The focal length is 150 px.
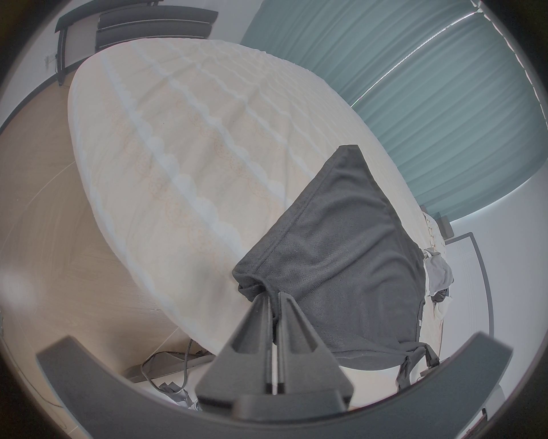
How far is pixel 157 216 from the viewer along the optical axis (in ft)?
0.312

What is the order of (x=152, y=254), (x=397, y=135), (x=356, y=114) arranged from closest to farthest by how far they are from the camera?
(x=152, y=254), (x=356, y=114), (x=397, y=135)

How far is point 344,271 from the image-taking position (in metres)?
0.164

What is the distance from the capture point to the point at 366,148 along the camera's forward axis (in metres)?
0.477

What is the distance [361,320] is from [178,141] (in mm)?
291

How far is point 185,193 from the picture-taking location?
11.1 centimetres

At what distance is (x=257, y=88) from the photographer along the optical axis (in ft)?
0.773

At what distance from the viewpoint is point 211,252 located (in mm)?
108

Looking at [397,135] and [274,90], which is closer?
[274,90]

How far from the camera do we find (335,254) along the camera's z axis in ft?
0.537

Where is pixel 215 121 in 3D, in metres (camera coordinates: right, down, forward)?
(-0.069, -0.118, 0.153)

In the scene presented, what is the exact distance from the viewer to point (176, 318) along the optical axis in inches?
3.55

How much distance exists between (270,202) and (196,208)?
0.073m

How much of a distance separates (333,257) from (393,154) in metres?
1.698

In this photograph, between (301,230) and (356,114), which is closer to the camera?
(301,230)

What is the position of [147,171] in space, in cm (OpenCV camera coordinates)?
(-10.7, -4.1, 9.9)

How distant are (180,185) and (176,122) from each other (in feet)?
0.267

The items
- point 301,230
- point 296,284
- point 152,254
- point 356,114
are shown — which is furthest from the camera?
point 356,114

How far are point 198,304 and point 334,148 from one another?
35.8 cm

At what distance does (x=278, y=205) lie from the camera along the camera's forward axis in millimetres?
157

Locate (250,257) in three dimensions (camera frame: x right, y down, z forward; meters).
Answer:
(-0.018, 0.031, 0.118)

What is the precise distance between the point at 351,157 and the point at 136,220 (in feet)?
1.165
